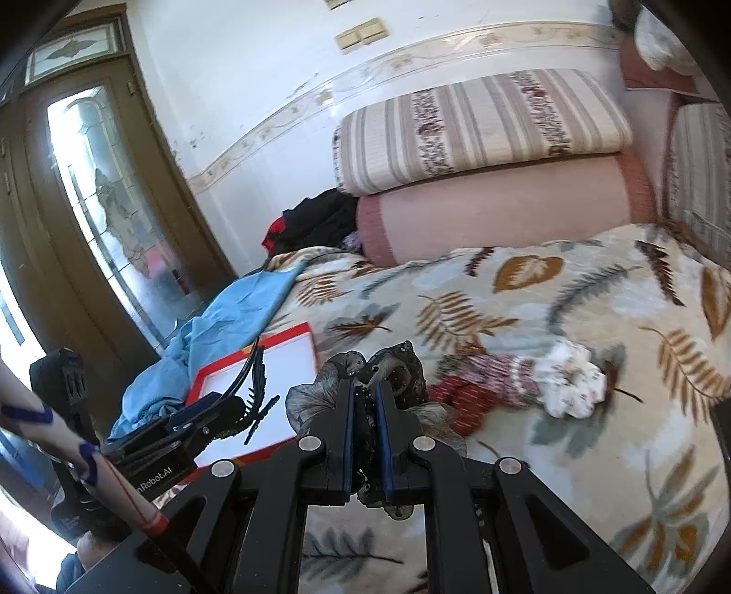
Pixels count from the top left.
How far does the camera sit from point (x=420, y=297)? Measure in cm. 50.3
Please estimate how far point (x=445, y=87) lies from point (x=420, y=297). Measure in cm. 56.7
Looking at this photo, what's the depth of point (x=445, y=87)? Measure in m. 0.524
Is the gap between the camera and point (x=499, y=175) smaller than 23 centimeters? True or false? false
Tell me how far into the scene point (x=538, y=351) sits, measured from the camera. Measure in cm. 30.0
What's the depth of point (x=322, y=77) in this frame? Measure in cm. 70.3
